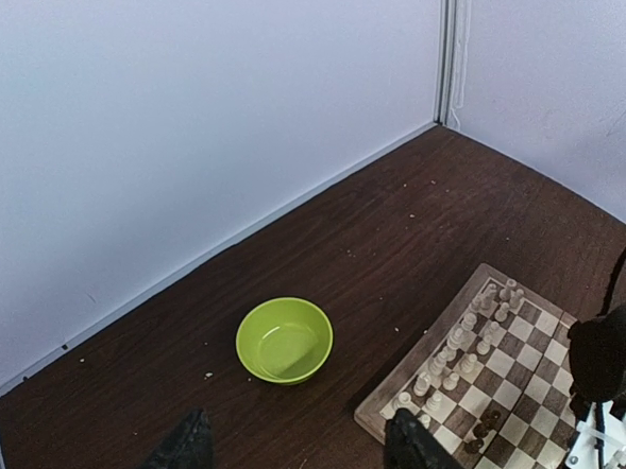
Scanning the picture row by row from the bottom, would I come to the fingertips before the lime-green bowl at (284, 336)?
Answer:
Yes.
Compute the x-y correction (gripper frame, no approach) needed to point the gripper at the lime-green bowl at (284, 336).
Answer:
Left by 1.9 centimeters / down by 20.7 centimeters.
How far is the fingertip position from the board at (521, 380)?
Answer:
38.1 centimeters.
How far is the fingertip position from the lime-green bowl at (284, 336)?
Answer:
35.8 centimeters.
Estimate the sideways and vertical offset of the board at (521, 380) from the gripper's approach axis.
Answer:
Right by 26.3 centimeters / down by 20.5 centimeters.
